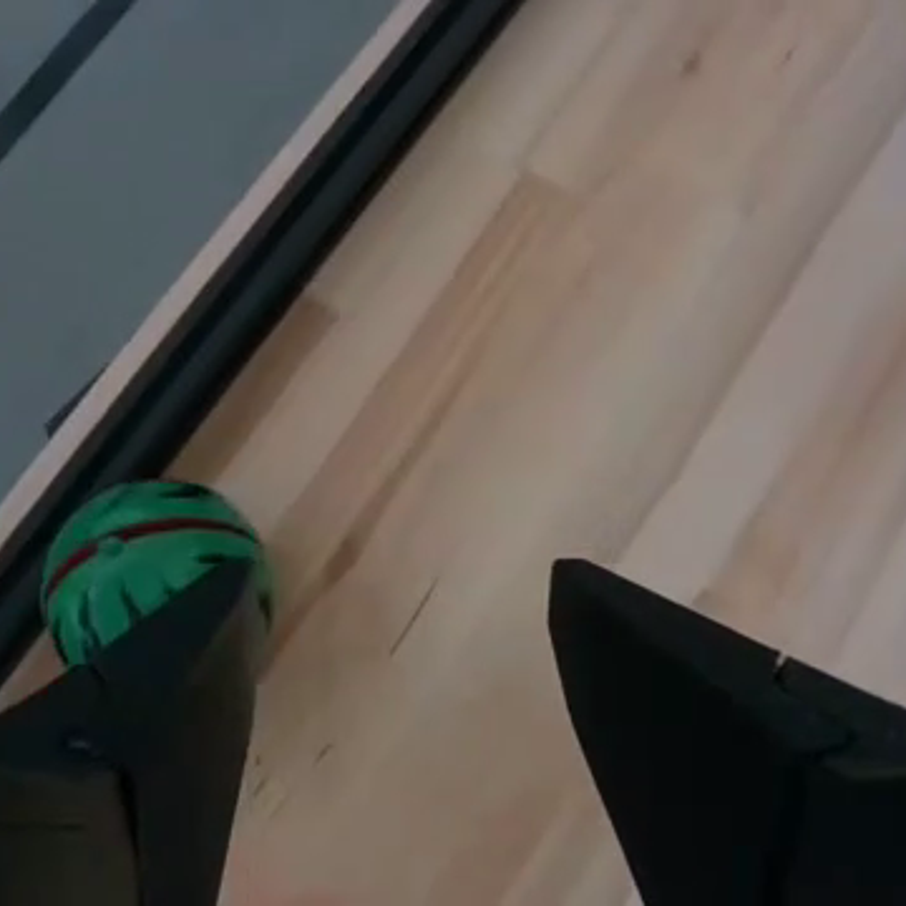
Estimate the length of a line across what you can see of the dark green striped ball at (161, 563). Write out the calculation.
Real span ≈ 5.9 cm
Edge pixels: (41, 584), (262, 547)
Span in the image = √((262 - 41)² + (584 - 547)²) = 224 px
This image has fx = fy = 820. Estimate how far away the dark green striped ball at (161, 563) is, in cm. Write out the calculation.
Distance from the camera = focal length · real span / span in the image = 820 · 5.9 / 224 = 21.6 cm
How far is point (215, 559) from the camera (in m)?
0.210
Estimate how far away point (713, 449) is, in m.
0.239
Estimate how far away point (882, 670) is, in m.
0.215
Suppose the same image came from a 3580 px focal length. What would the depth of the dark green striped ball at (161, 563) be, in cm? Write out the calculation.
Distance from the camera = focal length · real span / span in the image = 3580 · 5.9 / 224 = 94.3 cm
